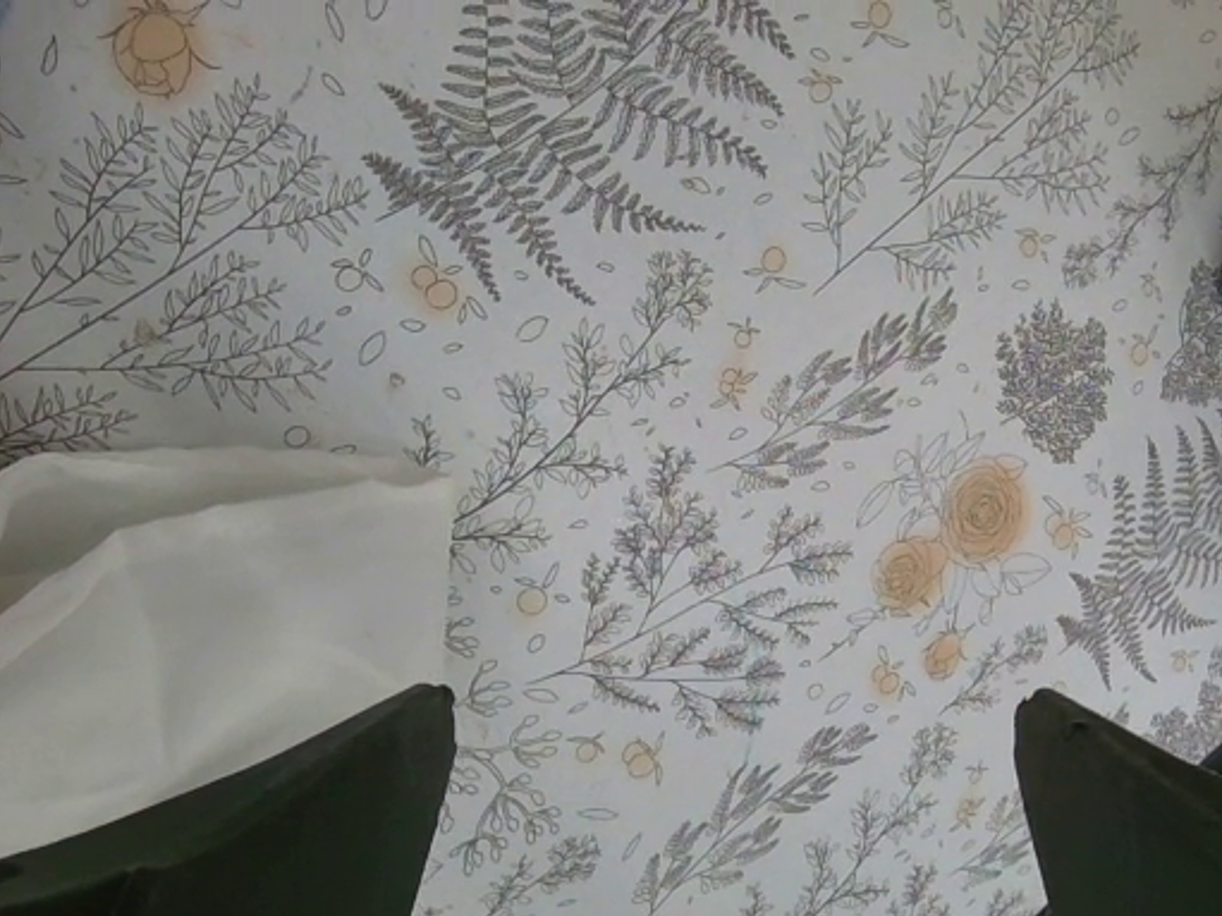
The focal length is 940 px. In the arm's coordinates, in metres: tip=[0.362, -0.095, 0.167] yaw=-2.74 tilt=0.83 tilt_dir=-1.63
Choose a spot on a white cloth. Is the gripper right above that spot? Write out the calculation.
White cloth: at (199, 623)
Where the gripper would land: (507, 563)
Offset right in the picture ≈ -0.083 m
Offset up in the picture ≈ -0.006 m
Picture right, in the arm's axes = (cos(yaw), sin(yaw)) = (cos(-2.74), sin(-2.74)) = (-0.920, -0.391)
Picture up, in the arm's axes = (-sin(yaw), cos(yaw)) = (0.391, -0.920)
Move = offset right × picture right + offset up × picture up = -0.083 × (-0.920, -0.391) + (-0.006) × (0.391, -0.920) = (0.074, 0.038) m
Target = tip + move = (0.362, -0.095) + (0.074, 0.038) = (0.436, -0.057) m
Length of the move = √(0.074² + 0.038²) = 0.083 m
Lined up (within 0.02 m)? 0.083 ≥ 0.02, so no
